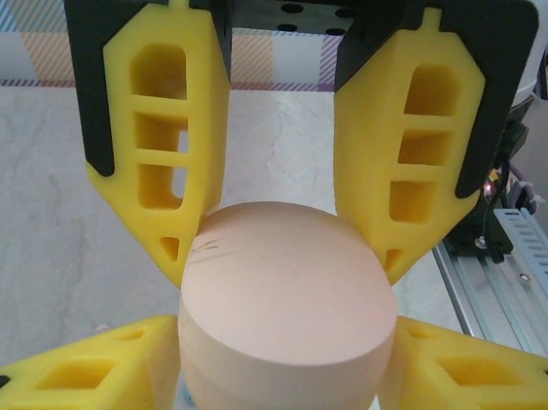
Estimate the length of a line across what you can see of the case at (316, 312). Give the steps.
Real size ≈ 3.9 cm
Edges: (179, 312), (397, 312)
Apparent size = 397 − 179 = 218 px
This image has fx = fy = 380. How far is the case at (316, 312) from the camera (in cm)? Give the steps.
Depth = focal length × real size ÷ apparent size = 380 × 3.9 ÷ 218 = 6.8 cm
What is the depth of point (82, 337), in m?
0.331
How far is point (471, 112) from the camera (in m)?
0.075
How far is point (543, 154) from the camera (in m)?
0.547
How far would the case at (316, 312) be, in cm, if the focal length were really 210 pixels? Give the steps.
Depth = focal length × real size ÷ apparent size = 210 × 3.9 ÷ 218 = 3.8 cm
